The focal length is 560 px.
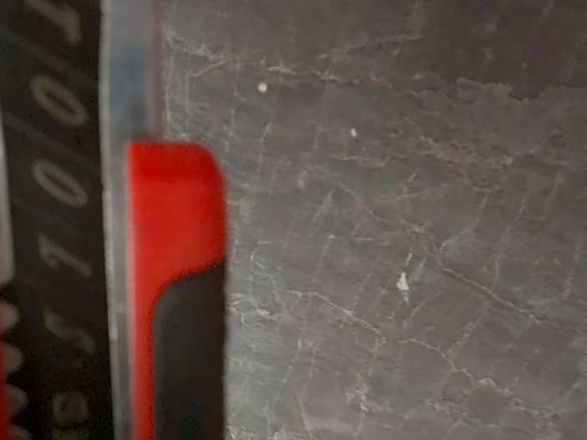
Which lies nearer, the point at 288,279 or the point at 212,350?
the point at 212,350

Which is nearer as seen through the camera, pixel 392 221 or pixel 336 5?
pixel 336 5

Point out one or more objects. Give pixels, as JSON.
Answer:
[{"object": "utility knife", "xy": [53, 178]}, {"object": "black strip", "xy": [51, 73]}]

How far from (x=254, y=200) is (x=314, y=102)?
39 mm

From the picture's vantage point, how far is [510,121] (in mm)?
253

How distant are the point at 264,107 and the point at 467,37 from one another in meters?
0.073

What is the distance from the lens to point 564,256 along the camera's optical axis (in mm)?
274

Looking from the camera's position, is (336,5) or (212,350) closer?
(212,350)

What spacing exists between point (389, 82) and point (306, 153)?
3.6 cm

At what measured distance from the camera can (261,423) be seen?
254 millimetres

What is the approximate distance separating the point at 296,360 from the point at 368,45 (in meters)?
0.118

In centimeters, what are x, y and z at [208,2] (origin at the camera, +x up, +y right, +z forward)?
(7.2, -3.1, 20.8)

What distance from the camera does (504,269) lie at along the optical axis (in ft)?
0.880

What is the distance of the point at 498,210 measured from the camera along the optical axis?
0.856ft

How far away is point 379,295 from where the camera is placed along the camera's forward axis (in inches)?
10.05

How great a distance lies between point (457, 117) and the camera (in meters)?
0.247

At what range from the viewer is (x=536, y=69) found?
0.251 metres

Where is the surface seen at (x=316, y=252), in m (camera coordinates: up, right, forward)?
(-0.013, 0.007, 0.243)
